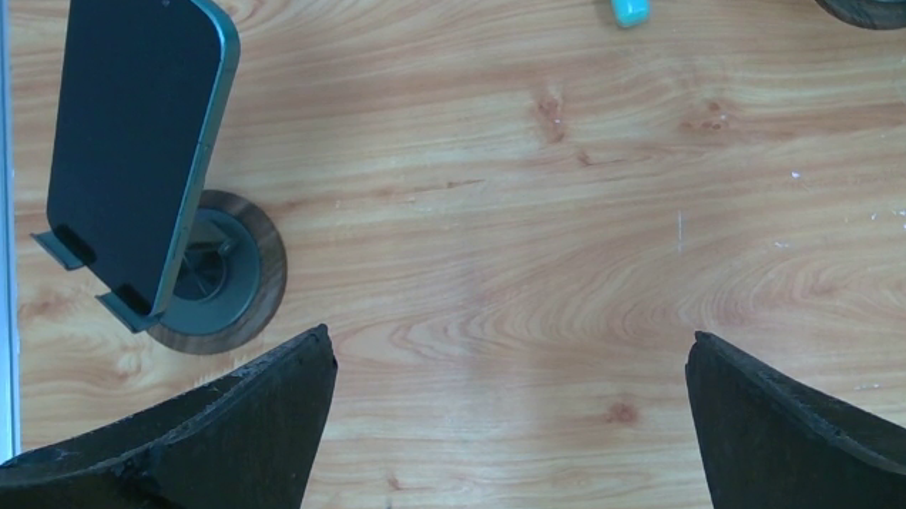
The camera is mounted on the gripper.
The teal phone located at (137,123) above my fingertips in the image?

Yes

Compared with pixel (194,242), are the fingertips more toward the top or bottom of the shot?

Bottom

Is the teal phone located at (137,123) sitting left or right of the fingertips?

Left

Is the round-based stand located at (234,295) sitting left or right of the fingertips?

Left

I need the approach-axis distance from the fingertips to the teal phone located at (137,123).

4.1 inches

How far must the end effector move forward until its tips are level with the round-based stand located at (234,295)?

4.8 inches

